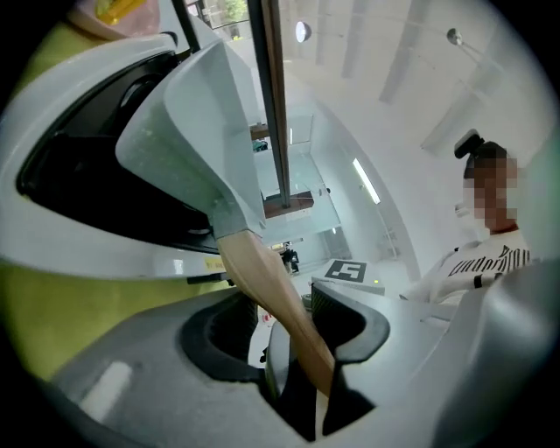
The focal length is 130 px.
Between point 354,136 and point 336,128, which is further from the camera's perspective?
point 336,128

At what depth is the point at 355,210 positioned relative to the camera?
326.7cm

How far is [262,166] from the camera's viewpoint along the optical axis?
4.03 meters

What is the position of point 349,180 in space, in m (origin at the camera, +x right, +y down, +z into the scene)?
(1.806, -1.040, 3.304)

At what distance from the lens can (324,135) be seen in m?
3.37

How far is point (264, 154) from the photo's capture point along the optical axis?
4.16m

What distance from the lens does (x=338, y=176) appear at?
360.5cm

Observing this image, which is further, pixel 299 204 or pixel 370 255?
pixel 370 255

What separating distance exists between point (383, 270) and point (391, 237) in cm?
80.1

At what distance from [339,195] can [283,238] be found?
1964mm

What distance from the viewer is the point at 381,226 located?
2.89 m

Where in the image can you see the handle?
(271,297)

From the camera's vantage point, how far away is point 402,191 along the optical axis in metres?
1.28

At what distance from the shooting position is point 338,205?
3.50 m

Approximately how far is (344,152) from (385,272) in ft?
10.56

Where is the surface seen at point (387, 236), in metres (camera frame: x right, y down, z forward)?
(2.592, 0.449, 2.782)

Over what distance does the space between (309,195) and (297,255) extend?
18.084ft
